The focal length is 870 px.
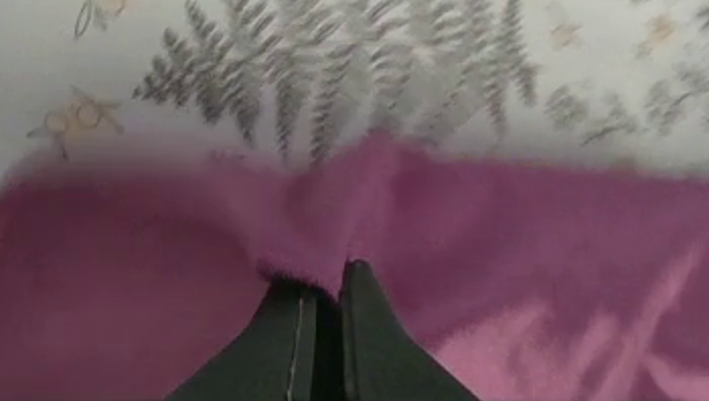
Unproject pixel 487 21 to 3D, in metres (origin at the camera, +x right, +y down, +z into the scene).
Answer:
(0.049, -0.066, 0.318)

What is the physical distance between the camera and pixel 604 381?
0.29 metres

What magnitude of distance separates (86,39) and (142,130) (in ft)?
0.10

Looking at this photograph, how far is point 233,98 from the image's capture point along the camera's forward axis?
261 mm

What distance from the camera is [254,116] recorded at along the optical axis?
0.869 feet

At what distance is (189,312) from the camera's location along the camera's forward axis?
0.23 metres

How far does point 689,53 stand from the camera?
386mm

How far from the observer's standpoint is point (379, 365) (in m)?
0.10

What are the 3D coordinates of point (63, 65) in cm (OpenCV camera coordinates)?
(-7.9, -3.7, 23.3)

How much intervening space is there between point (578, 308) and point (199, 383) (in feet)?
0.69

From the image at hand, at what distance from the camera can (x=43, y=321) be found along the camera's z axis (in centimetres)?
22.1

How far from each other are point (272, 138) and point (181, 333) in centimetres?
7.0

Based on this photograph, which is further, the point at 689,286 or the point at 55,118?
the point at 689,286

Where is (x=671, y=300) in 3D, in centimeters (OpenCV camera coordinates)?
(11.2, 3.5, 31.1)

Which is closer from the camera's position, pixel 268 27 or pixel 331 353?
pixel 331 353

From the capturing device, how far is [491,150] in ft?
1.04

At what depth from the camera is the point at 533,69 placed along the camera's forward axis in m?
0.33

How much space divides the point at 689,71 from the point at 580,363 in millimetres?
168

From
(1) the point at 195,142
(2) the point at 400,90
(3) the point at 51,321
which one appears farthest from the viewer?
(2) the point at 400,90

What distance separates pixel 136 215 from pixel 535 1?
183 millimetres

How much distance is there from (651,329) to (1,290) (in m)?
0.21

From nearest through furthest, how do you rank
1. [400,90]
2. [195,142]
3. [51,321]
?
[51,321] < [195,142] < [400,90]

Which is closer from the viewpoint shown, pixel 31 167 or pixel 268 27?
pixel 31 167
